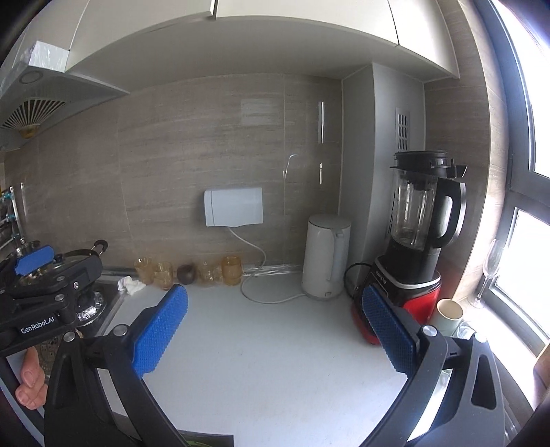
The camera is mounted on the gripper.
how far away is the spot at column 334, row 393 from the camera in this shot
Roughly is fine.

approximately 334 mm

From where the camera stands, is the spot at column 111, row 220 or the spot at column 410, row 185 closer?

the spot at column 410, row 185

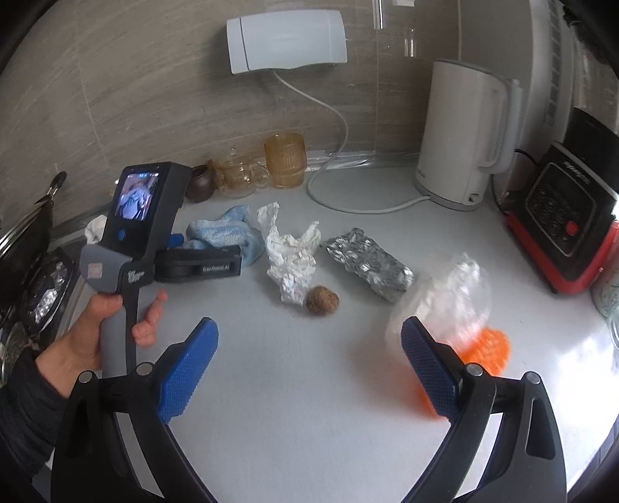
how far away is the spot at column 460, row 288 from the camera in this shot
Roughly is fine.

approximately 167 mm

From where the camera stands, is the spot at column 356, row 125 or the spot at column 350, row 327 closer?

the spot at column 350, row 327

